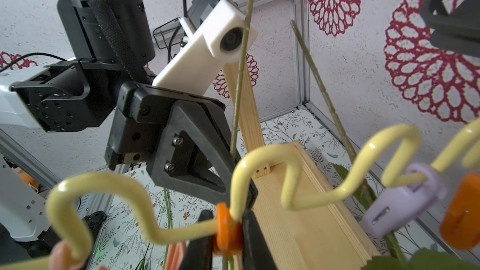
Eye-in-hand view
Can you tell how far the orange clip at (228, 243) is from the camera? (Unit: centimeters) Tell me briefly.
I'd say 7.5cm.
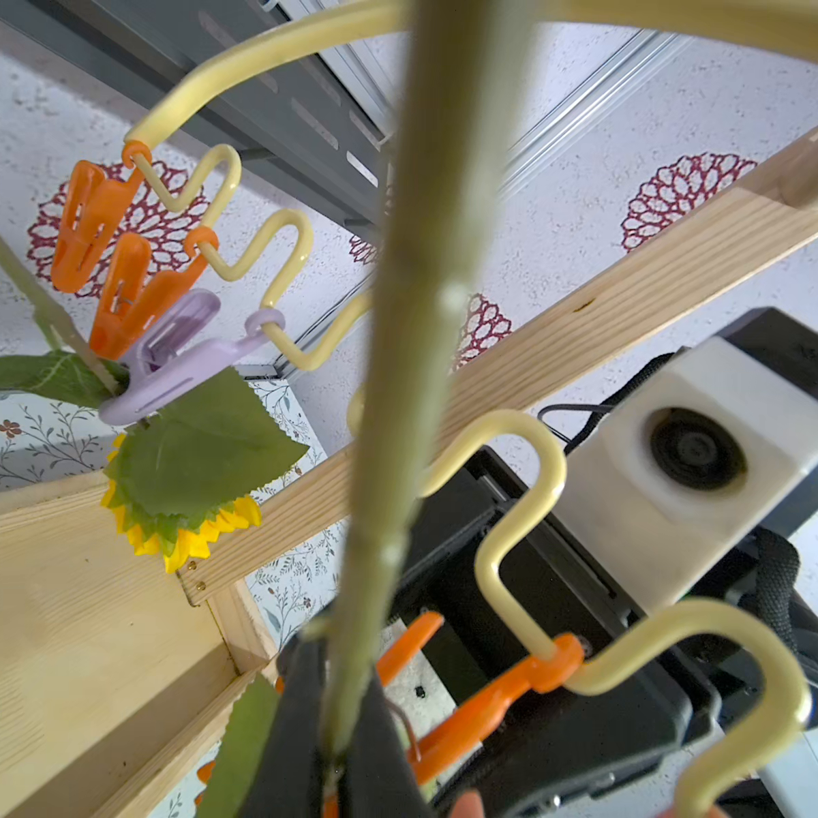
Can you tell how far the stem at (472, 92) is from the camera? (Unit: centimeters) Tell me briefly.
I'd say 3.9cm.
